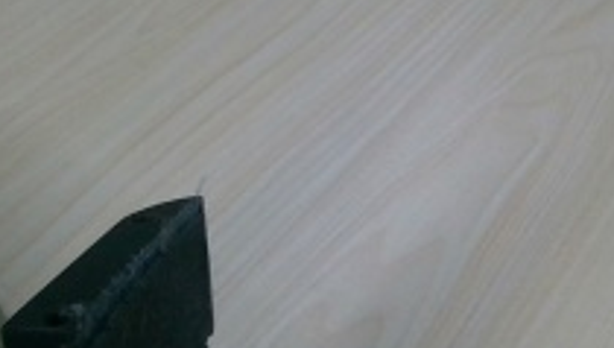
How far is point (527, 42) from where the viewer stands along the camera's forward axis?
0.31 m

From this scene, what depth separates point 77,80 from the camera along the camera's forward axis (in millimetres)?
317

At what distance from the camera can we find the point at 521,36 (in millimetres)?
317

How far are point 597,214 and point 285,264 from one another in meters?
0.14

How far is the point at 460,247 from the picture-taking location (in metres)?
0.26

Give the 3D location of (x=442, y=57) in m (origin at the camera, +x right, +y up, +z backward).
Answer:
(0.068, 0.058, -0.312)

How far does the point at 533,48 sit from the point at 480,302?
14.2 centimetres

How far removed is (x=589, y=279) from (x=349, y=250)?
0.10 meters

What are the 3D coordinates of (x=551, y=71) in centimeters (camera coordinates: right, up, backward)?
(12.1, 5.1, -30.3)

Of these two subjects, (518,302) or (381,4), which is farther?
(381,4)

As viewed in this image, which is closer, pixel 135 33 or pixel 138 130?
pixel 138 130

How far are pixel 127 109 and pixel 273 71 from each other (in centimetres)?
6.9

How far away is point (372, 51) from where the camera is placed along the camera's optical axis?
0.32m

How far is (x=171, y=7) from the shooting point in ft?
1.11

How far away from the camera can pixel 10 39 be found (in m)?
0.33

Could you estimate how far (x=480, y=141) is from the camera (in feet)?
0.93

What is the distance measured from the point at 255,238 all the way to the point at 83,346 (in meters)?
0.20

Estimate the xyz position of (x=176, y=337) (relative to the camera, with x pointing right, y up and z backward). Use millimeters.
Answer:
(-17, -22, -87)

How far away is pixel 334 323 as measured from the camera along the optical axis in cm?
24.4

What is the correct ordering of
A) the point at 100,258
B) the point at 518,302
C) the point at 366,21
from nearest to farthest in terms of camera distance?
the point at 100,258
the point at 518,302
the point at 366,21

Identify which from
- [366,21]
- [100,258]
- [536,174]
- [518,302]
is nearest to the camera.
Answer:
[100,258]

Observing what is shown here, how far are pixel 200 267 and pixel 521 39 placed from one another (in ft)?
0.88
